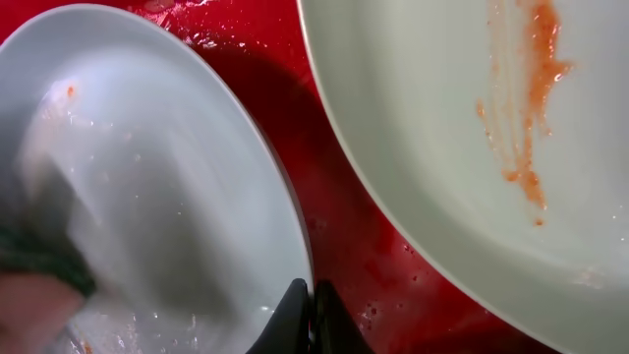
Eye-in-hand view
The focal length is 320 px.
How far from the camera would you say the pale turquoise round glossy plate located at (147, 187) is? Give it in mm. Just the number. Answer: 131
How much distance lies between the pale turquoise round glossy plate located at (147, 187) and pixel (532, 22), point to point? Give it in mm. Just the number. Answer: 139
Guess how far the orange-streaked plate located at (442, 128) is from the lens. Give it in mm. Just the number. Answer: 87
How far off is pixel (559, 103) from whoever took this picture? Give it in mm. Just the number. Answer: 77
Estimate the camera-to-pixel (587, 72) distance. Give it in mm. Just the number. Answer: 75
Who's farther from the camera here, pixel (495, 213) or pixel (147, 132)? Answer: pixel (147, 132)
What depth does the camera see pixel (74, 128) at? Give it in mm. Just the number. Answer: 136
